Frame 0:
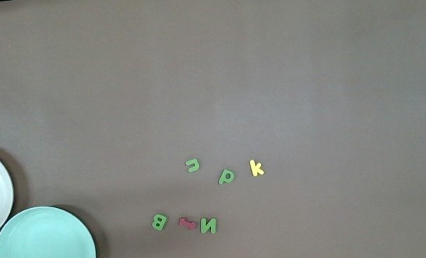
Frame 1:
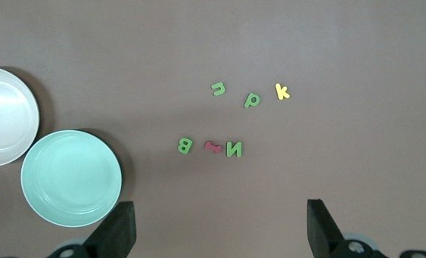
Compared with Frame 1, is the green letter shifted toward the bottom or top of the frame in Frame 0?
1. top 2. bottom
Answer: 2. bottom
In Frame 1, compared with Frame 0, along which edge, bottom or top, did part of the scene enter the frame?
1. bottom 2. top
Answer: 1. bottom
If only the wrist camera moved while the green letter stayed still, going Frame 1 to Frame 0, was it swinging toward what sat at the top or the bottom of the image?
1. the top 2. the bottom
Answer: 1. the top
